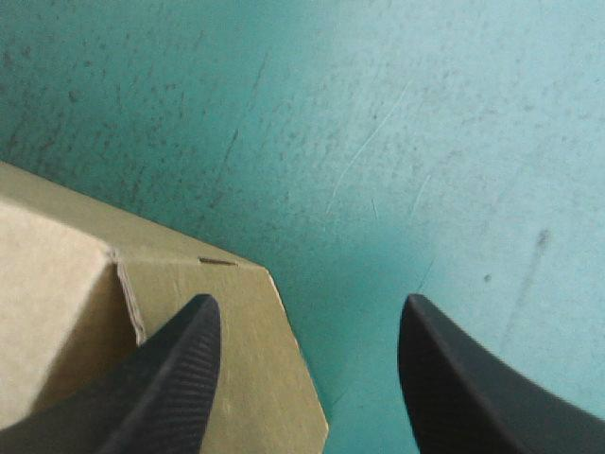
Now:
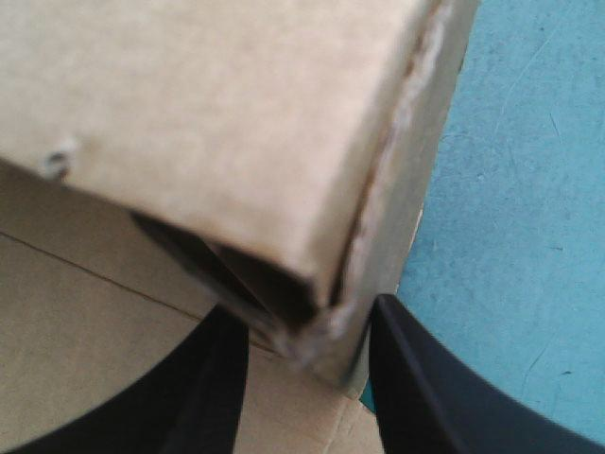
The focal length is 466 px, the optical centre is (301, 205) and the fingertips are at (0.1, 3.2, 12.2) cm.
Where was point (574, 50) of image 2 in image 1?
[399, 139]
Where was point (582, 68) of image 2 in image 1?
[404, 157]
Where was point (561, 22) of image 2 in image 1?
[392, 110]
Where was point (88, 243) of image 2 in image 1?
out of view
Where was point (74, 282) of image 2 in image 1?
out of view
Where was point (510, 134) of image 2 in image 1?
[339, 215]
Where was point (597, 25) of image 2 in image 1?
[423, 114]
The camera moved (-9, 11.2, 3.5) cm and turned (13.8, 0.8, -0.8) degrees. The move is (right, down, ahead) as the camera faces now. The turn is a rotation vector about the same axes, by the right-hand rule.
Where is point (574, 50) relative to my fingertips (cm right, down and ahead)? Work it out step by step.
Same point in image 1: (399, 139)
Lens distortion: small
Corrected for the turn = (399, 139) rotated by (-13.8, -0.8, 0.8) degrees = (392, 253)
Shift in y = 253 - 50 = 203 px
Pixels from centre = 253 - 205 = 48 px
Depth = (focal length * move down - pixels from centre * move ahead) / shift = (466 * 11.2 - 48 * 3.5) / 203 = (5219.2 - 168) / 203 = 5051.2 / 203 = 24.9 cm
Right of the camera: about 14.4 cm
Down from the camera: about -8.2 cm
From the fingertips = (right, down, depth) - fingertips = (14.4, -8.2, 24.9) - (0.1, 3.2, 12.2) = (14.3, -11.4, 12.7) cm
Would the fingertips close on that exact spot? no
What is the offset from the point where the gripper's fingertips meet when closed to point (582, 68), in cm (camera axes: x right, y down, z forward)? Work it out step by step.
Same point in image 1: (404, 157)
Lens distortion: small
Corrected for the turn = (404, 157) rotated by (-13.8, -0.8, 0.8) degrees = (398, 271)
Shift in y = 271 - 68 = 203 px
Pixels from centre = 271 - 205 = 66 px
Depth = (focal length * move down - pixels from centre * move ahead) / shift = (466 * 11.2 - 66 * 3.5) / 203 = (5219.2 - 231) / 203 = 4988.2 / 203 = 24.6 cm
Right of the camera: about 14.7 cm
Down from the camera: about -7.1 cm
From the fingertips = (right, down, depth) - fingertips = (14.7, -7.1, 24.6) - (0.1, 3.2, 12.2) = (14.6, -10.3, 12.4) cm
Would the fingertips close on that exact spot? no
